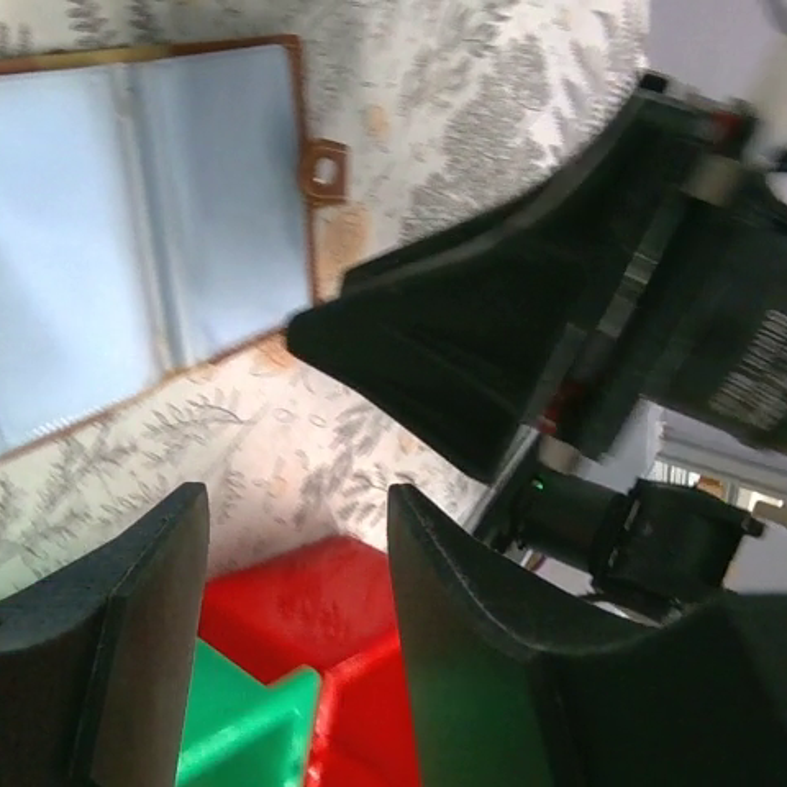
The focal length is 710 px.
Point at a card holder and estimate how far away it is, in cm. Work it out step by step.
Position in the image: (68, 217)
Edges: (34, 57), (157, 386)
Size in the image = √((157 − 34)² + (386 − 57)²) = 351 px
Real size ≈ 10.0 cm
Depth = focal length × real size / size in the image = 710 × 10.0 / 351 = 20.2 cm
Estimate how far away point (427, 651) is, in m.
0.097
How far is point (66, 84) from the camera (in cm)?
18.1
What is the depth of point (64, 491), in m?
0.227
